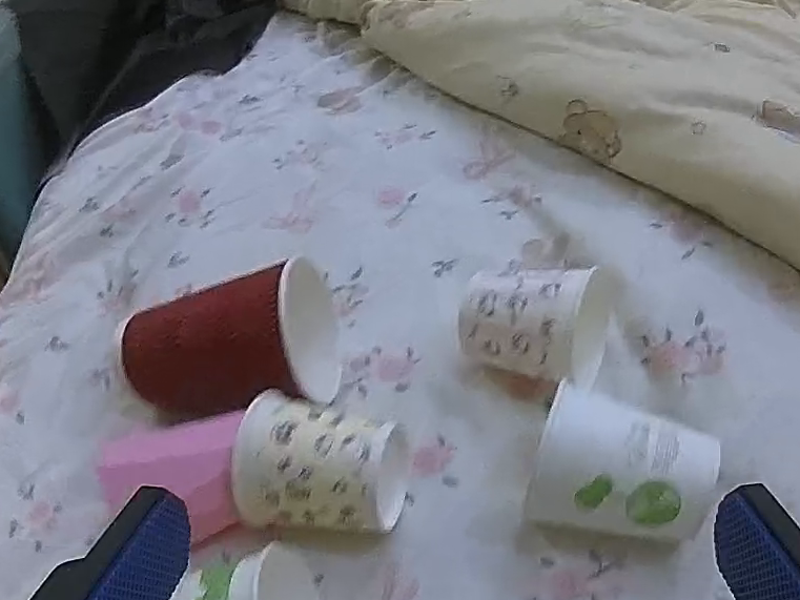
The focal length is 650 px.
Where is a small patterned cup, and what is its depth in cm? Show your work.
Pixel: (529, 319)
Edge pixels: (535, 269), (535, 381)
Size in pixels = 381 - 269 = 112 px
Real size: about 6.1 cm
Distance from the camera = focal length * real size / size in pixels = 650 * 6.1 / 112 = 35.4 cm
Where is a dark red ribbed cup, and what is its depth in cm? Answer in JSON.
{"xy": [210, 353], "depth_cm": 33.9}
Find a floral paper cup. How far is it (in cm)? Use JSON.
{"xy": [315, 467], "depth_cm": 28.6}
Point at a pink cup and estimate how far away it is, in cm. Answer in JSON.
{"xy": [168, 467], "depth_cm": 29.2}
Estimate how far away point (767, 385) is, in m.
0.325
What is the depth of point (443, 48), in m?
0.588
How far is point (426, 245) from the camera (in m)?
0.474
